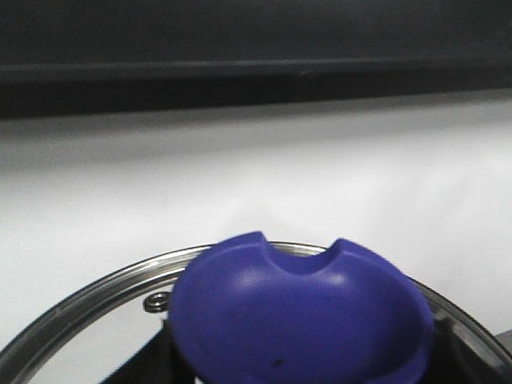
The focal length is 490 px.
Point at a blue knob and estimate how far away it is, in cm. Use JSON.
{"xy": [319, 338], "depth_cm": 11.8}
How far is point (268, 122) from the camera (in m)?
0.328
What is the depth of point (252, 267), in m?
0.128
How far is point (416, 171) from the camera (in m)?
0.410
